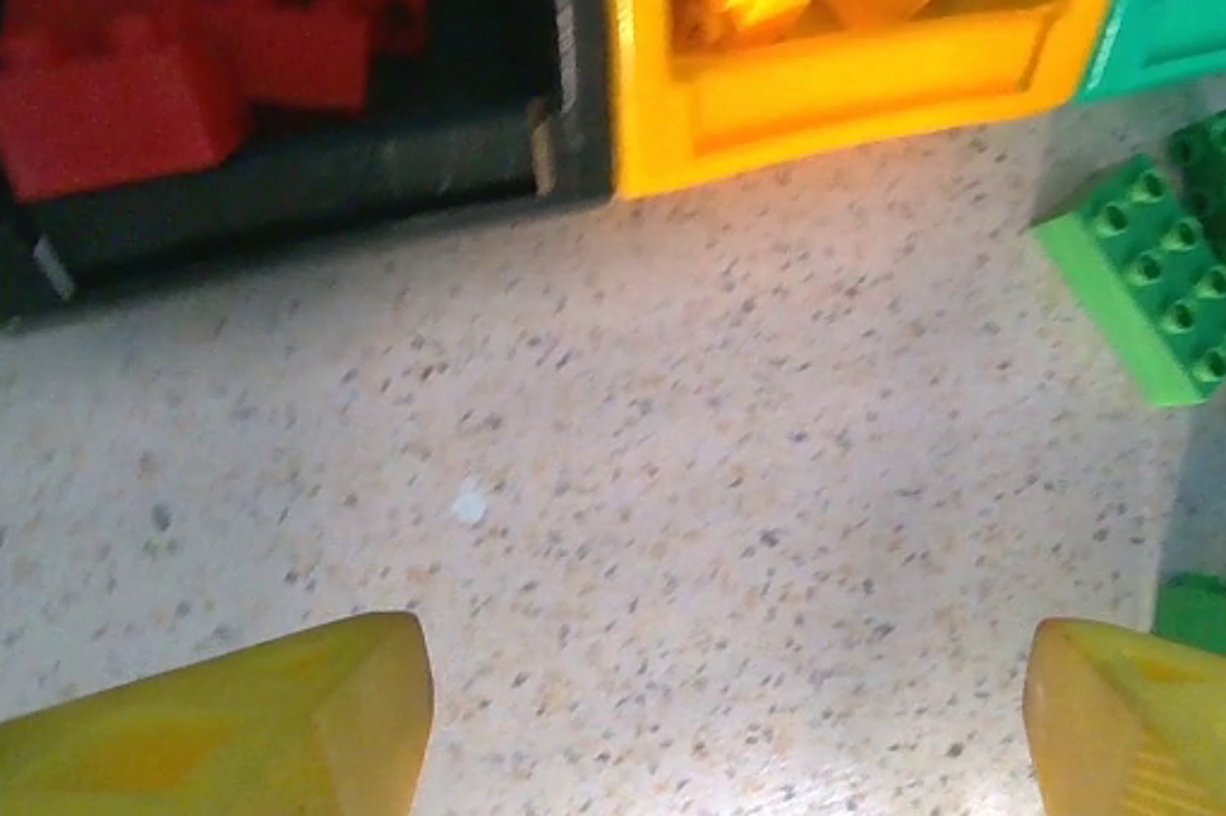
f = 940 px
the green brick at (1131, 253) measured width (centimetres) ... 3.6
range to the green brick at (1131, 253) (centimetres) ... 25.0
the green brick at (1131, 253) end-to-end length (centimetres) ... 6.4
